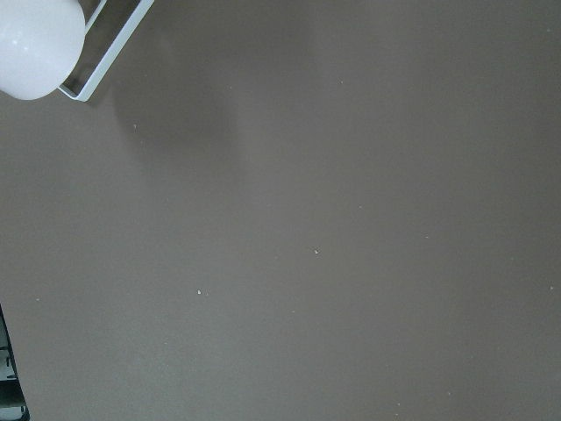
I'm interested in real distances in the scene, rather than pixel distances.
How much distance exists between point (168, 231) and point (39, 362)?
0.18 meters

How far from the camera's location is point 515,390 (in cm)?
34.9

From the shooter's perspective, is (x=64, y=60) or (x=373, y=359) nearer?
(x=64, y=60)

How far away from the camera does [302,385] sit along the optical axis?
364 millimetres

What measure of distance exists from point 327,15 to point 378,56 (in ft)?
0.17

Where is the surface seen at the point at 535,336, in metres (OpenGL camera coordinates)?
(0.214, -0.104, -0.341)

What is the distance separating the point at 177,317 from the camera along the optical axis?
1.193ft

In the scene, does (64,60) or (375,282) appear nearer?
(64,60)

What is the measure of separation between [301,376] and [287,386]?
0.054 feet

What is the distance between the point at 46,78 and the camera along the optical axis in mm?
243

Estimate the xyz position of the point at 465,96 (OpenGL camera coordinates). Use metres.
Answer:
(0.145, 0.091, -0.319)

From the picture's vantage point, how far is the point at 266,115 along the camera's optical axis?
332mm

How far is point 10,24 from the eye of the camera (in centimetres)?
21.7

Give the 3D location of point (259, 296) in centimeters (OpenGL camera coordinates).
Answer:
(-1.8, -7.3, -35.5)

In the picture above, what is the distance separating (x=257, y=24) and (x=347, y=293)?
0.23 m

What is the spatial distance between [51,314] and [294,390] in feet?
0.76

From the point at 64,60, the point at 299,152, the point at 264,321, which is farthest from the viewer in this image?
the point at 264,321

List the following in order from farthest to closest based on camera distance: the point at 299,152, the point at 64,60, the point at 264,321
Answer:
1. the point at 264,321
2. the point at 299,152
3. the point at 64,60

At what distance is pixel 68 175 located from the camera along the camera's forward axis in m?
0.35

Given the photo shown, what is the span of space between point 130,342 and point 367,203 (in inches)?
9.67

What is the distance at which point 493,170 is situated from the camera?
32.5 cm

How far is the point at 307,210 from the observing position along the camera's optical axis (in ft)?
1.12
